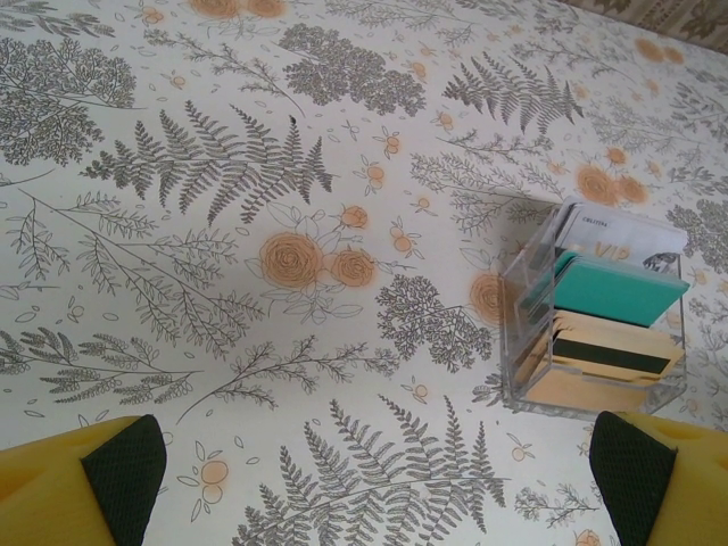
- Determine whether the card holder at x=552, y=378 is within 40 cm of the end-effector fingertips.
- yes
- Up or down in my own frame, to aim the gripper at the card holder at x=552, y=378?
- down
